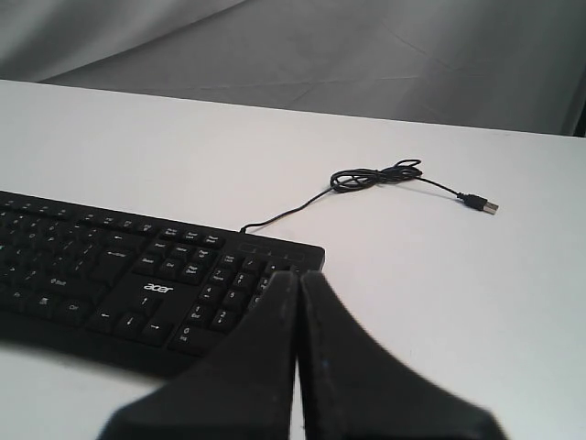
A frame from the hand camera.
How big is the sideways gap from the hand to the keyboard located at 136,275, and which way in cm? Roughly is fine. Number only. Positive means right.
-12
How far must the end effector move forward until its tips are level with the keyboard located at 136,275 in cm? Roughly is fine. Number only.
22
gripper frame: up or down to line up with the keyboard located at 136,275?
down
